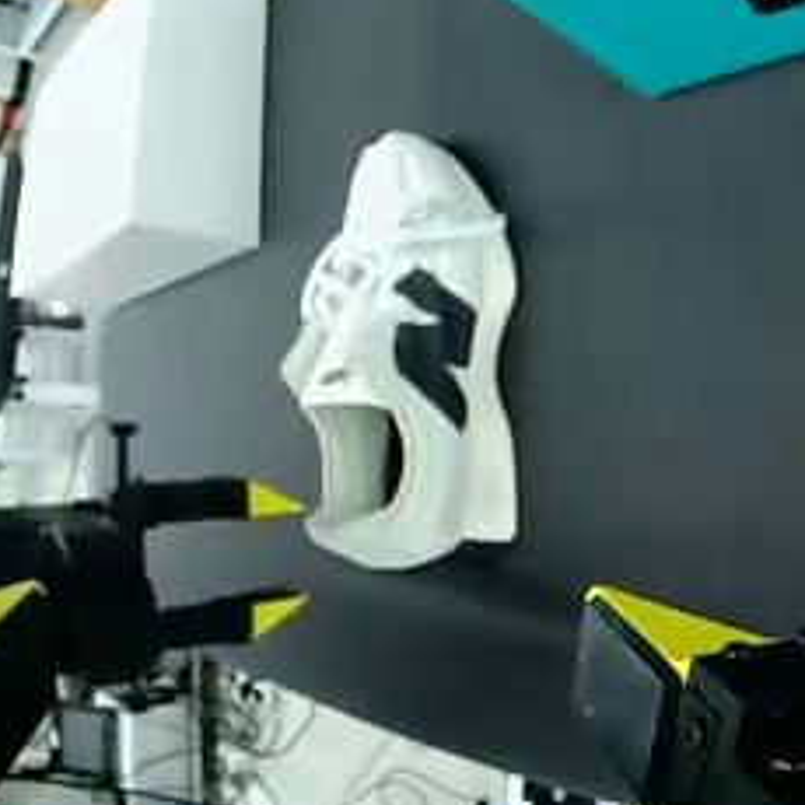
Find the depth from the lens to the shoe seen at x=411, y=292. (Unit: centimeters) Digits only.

43.3

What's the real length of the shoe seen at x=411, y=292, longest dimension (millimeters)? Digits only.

275

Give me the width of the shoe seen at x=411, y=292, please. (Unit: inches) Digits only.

5.0

